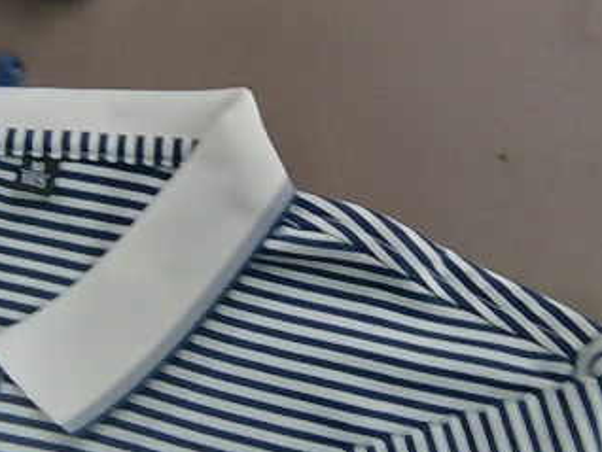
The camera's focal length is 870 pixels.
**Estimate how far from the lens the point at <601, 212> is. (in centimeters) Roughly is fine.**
30cm.

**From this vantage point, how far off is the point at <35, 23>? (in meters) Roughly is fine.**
0.33m.

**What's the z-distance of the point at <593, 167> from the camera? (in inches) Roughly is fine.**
12in.

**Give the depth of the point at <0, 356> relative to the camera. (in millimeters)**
297mm.

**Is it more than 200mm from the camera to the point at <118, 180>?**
Yes.

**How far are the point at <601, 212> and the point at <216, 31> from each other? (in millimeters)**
152mm.

